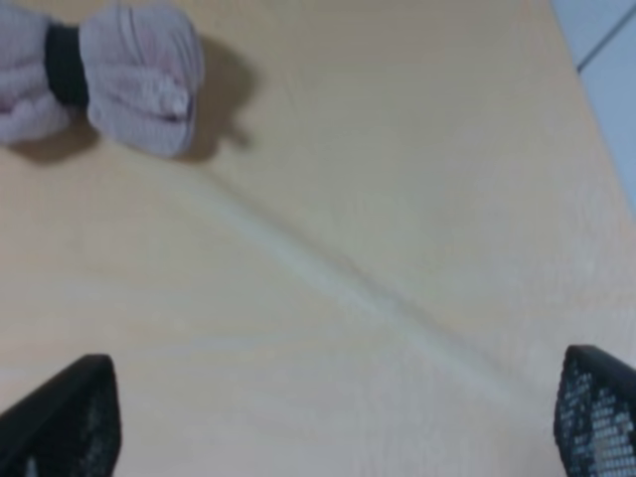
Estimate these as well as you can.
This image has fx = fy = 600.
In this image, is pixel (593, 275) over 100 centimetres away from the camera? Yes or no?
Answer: No.
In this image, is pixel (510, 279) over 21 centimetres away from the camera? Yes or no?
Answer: Yes.
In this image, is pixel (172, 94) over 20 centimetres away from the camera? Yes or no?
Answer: Yes.
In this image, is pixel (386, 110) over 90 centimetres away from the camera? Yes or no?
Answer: No.
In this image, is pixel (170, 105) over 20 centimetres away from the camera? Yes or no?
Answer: Yes.
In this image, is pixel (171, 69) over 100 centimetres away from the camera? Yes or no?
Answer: No.
